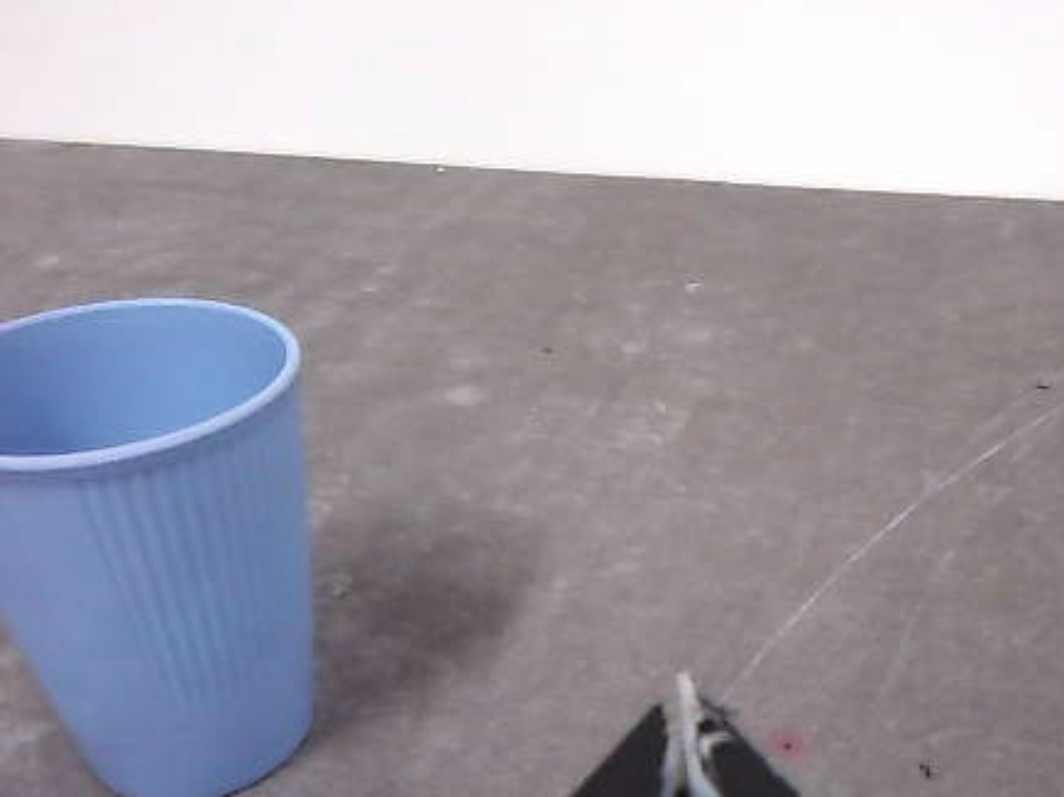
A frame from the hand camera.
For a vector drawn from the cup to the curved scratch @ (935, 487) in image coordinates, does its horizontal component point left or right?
right
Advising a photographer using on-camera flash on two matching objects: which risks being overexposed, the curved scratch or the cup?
the cup
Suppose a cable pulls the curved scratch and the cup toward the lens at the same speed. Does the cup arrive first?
yes
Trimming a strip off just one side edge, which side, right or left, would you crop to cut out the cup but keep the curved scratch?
left
